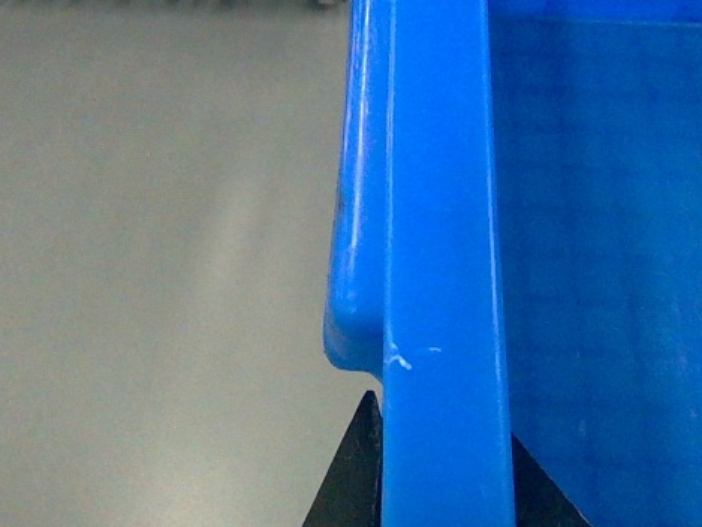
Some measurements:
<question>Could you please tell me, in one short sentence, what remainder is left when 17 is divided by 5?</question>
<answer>The remainder is 2.</answer>
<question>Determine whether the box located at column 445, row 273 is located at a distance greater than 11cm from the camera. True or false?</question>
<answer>false</answer>
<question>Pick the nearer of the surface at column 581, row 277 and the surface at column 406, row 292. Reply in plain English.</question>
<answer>The surface at column 406, row 292 is the nearer one.</answer>
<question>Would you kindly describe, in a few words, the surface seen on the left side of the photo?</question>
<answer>A smooth, plain grey surface</answer>
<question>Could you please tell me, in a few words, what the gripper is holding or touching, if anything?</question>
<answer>The rim of a blue bin</answer>
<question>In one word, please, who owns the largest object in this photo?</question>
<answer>Unknown</answer>
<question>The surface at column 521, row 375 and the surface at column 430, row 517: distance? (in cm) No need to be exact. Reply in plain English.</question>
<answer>It comes to 18cm.</answer>
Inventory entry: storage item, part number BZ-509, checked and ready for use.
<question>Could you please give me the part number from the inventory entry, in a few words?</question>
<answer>Part number BZ-509</answer>
